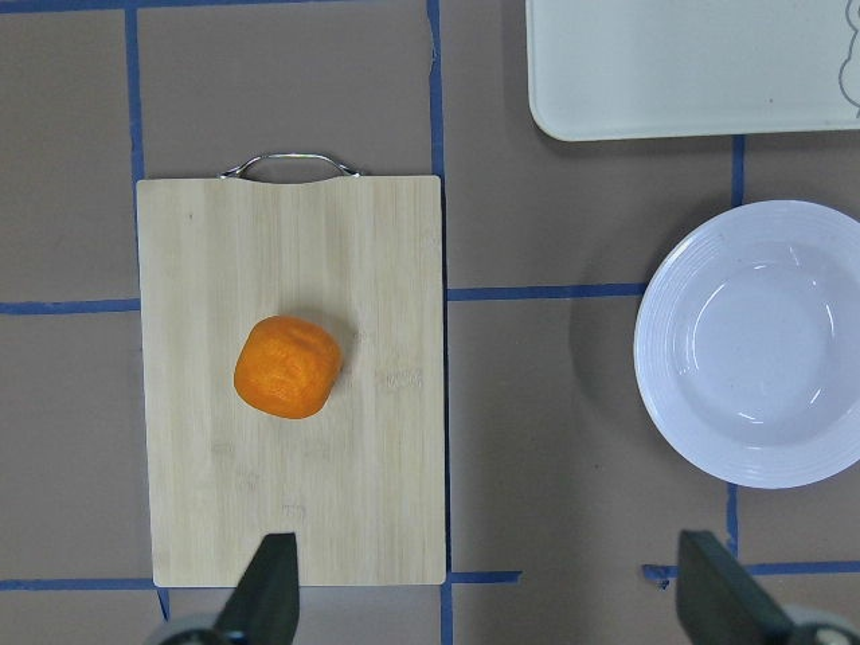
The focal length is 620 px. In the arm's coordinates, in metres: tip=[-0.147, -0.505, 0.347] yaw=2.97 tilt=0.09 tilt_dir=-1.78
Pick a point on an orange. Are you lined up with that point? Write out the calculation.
Orange: at (290, 359)
Where the gripper would land: (451, 382)
Gap right in the image ≈ -0.112 m
Gap up in the image ≈ 0.027 m
Image right, in the arm's axes = (cos(yaw), sin(yaw)) = (cos(2.97), sin(2.97)) = (-0.985, 0.171)
Image up, in the arm's axes = (-sin(yaw), cos(yaw)) = (-0.171, -0.985)
Move = gap right × image right + gap up × image up = -0.112 × (-0.985, 0.171) + 0.027 × (-0.171, -0.985) = (0.106, -0.046) m
New position = tip + move = (-0.147, -0.505) + (0.106, -0.046) = (-0.041, -0.551) m
Length of the move = √(0.106² + (-0.046)²) = 0.116 m
Lined up (within 0.02 m)? 0.116 ≥ 0.02, so no
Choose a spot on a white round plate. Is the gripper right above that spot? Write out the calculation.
White round plate: at (747, 341)
Where the gripper would land: (451, 382)
Gap right in the image ≈ 0.240 m
Gap up in the image ≈ 0.030 m
Image right, in the arm's axes = (cos(yaw), sin(yaw)) = (cos(2.97), sin(2.97)) = (-0.985, 0.171)
Image up, in the arm's axes = (-sin(yaw), cos(yaw)) = (-0.171, -0.985)
Move = gap right × image right + gap up × image up = 0.240 × (-0.985, 0.171) + 0.030 × (-0.171, -0.985) = (-0.242, 0.011) m
New position = tip + move = (-0.147, -0.505) + (-0.242, 0.011) = (-0.389, -0.494) m
Length of the move = √((-0.242)² + 0.011²) = 0.242 m
Lined up (within 0.02 m)? 0.242 ≥ 0.02, so no
